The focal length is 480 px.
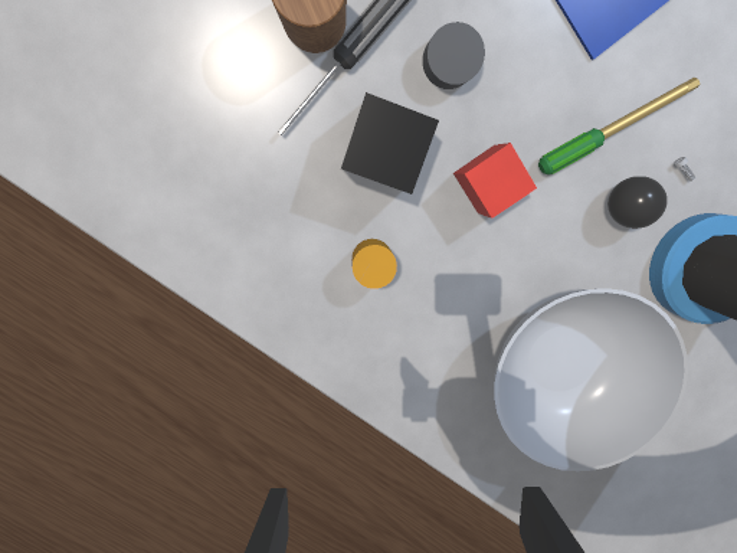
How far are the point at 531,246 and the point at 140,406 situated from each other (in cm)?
118.2

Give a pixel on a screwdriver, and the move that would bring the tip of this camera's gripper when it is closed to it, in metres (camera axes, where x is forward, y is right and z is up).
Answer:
(357, 42), offset (0.212, -0.017, 0.221)

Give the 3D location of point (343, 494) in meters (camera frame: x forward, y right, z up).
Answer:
(1.335, -0.070, -0.610)

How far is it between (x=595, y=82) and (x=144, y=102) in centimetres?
33.8

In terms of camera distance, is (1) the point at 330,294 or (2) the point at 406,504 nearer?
(1) the point at 330,294

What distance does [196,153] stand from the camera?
1.184 feet

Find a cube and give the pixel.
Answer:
(389, 143)

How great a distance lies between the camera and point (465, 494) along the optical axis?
1.35m

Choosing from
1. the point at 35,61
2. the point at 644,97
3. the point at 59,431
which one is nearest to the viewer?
the point at 35,61

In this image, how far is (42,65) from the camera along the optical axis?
0.34 meters

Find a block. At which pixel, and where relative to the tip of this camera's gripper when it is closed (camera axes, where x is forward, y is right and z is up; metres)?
[495, 180], offset (0.218, 0.081, 0.126)

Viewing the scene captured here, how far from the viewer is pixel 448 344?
0.41 metres

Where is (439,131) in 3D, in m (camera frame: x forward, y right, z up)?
(0.366, 0.055, 0.111)

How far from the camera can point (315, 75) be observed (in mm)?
353

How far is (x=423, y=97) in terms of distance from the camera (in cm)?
36.0

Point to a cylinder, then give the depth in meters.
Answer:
(373,264), 0.355 meters

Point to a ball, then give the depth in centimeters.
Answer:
[636,202], 34.9 centimeters

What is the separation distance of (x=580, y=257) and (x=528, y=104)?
5.13 inches

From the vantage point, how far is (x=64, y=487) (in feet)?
4.22

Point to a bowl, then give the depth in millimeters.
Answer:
(590, 379), 415 millimeters

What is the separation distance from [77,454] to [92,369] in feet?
0.82

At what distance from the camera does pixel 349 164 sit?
1.045ft

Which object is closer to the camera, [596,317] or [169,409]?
[596,317]
